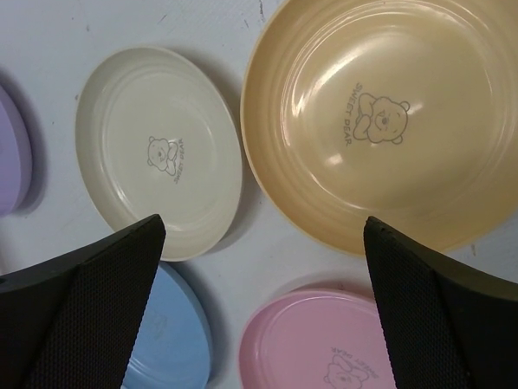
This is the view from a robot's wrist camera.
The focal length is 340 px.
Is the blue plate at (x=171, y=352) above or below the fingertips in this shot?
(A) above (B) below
(B) below
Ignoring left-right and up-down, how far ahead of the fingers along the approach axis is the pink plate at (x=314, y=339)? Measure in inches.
0.2 in.
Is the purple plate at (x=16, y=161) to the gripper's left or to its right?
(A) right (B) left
(B) left
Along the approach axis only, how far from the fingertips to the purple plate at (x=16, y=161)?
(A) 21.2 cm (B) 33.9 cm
(A) 21.2 cm
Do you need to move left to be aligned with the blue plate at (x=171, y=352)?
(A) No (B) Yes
(B) Yes
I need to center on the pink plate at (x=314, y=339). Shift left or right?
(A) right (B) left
(A) right
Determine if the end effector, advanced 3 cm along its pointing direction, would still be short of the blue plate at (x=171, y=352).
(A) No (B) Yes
(A) No
